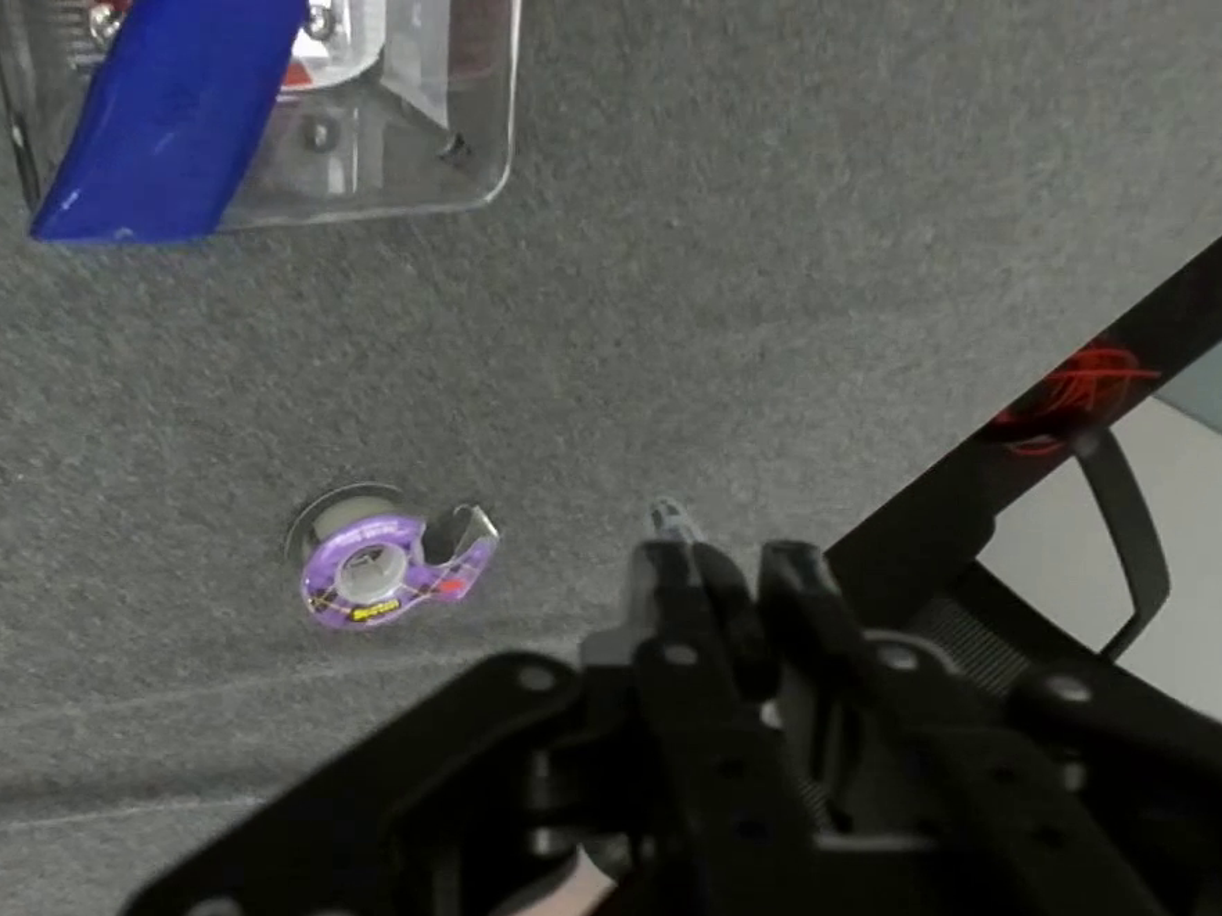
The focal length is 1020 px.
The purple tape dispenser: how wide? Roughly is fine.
I'd say 8 cm.
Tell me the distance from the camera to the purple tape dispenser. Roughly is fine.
Around 42 cm.
